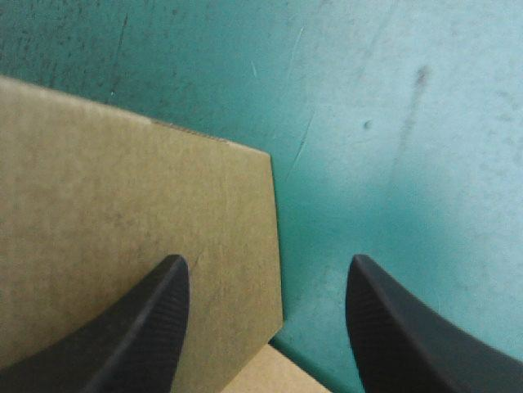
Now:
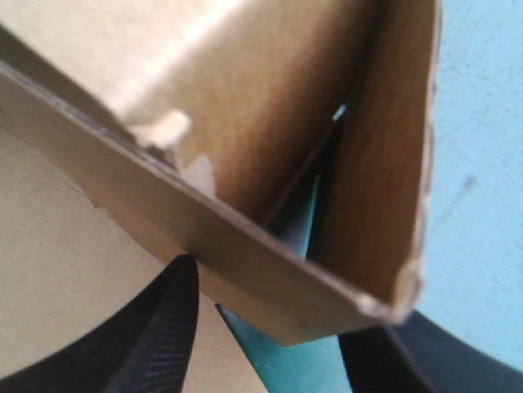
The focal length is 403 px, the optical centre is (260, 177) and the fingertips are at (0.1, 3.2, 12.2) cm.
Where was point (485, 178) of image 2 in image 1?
[438, 62]
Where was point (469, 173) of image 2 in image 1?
[419, 66]
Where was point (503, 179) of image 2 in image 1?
[461, 51]
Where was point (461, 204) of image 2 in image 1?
[421, 105]
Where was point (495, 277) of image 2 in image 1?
[486, 165]
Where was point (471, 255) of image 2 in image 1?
[451, 157]
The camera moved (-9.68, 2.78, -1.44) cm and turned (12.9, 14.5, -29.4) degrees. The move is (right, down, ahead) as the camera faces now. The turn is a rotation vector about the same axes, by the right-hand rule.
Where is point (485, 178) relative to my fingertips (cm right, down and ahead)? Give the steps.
Same point in image 1: (438, 62)
Lens distortion: small
Corrected for the turn = (438, 62) rotated by (-12.9, -14.5, 29.4) degrees = (336, 225)
Disparity in x = 336 - 485 = -149 px
Pixels from centre = 336 - 260 = 76 px
Depth = (focal length × move right - pixels from centre × move ahead) / disparity = (403 × (-9.68) - 76 × (-1.44)) / (-149) = (-3901.04 - (-109.44)) / (-149) = -3791.6 / (-149) = 25.4 cm
Right of the camera ≈ 14.0 cm
Down from the camera ≈ 0.1 cm
From the fingertips = (right, down, depth) - fingertips = (14.0, 0.1, 25.4) - (0.1, 3.2, 12.2) = (13.9, -3.1, 13.2) cm
Would the fingertips close on that exact spot? no
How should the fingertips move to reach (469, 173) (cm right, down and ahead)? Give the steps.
Same point in image 1: (419, 66)
Lens distortion: small
Corrected for the turn = (419, 66) rotated by (-12.9, -14.5, 29.4) degrees = (320, 220)
Disparity in x = 320 - 469 = -149 px
Pixels from centre = 320 - 260 = 60 px
Depth = (focal length × move right - pixels from centre × move ahead) / disparity = (403 × (-9.68) - 60 × (-1.44)) / (-149) = (-3901.04 - (-86.4)) / (-149) = -3814.64 / (-149) = 25.6 cm
Right of the camera ≈ 13.1 cm
Down from the camera ≈ -0.2 cm
From the fingertips = (right, down, depth) - fingertips = (13.1, -0.2, 25.6) - (0.1, 3.2, 12.2) = (13.0, -3.4, 13.4) cm
Would the fingertips close on that exact spot? no
